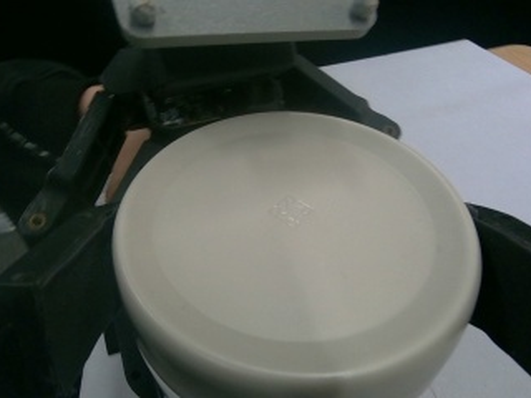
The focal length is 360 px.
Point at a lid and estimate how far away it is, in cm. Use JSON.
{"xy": [294, 241], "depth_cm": 7.3}
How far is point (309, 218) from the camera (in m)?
0.08
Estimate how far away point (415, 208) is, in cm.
7.9
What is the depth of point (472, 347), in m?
0.21
